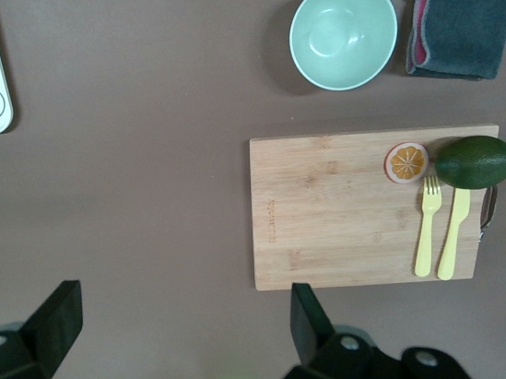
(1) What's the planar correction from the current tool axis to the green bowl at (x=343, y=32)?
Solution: It's 0.174 m to the right and 0.186 m up.
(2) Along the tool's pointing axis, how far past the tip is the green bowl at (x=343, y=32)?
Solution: 0.295 m or so.
